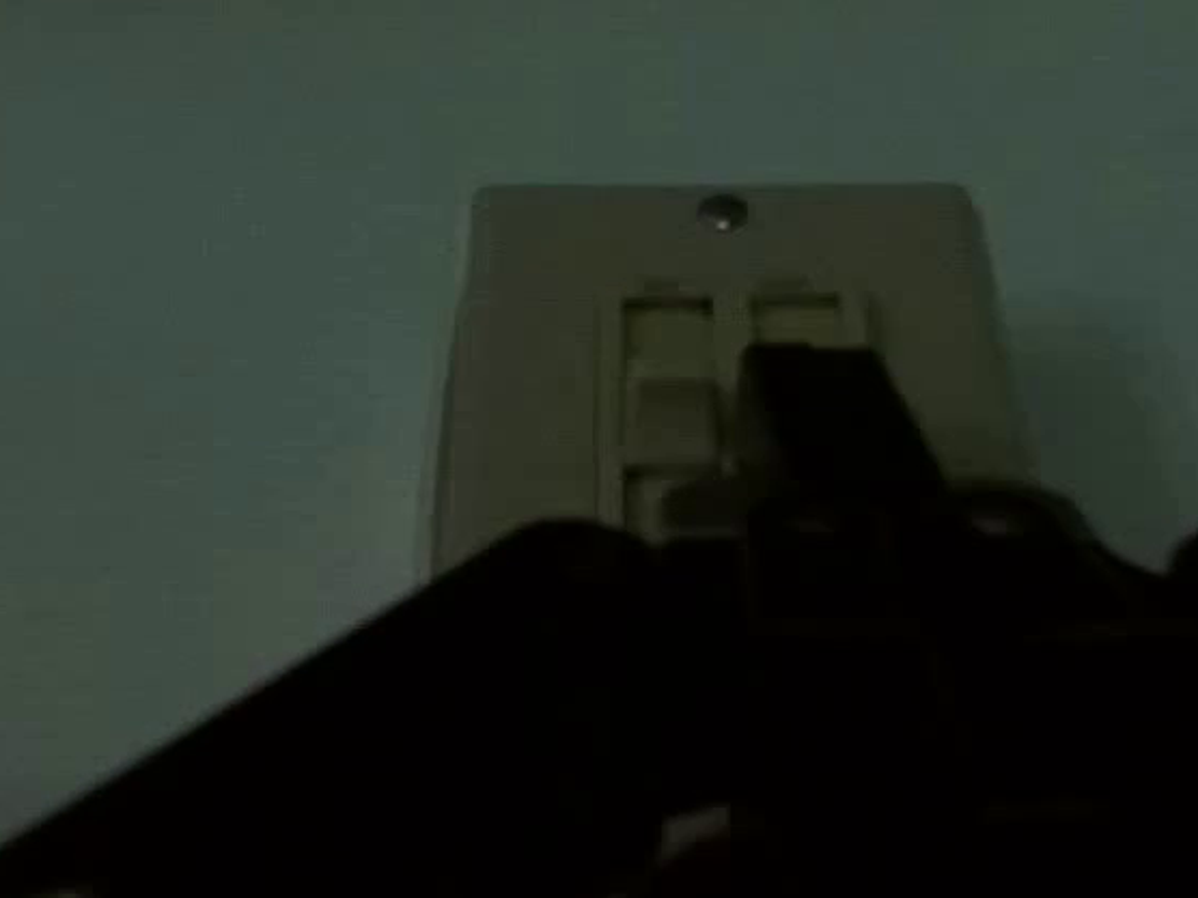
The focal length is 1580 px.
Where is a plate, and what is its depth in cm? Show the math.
Pixel: (544, 384)
Endpoints: (446, 381), (999, 307)
Apparent size = √((999 − 446)² + (381 − 307)²) = 558 px
True size ≈ 6.8 cm
Depth = focal length × true size ÷ apparent size = 1580 × 6.8 ÷ 558 = 19.3 cm
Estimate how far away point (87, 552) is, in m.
0.23
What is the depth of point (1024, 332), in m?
0.24
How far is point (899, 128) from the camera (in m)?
0.28
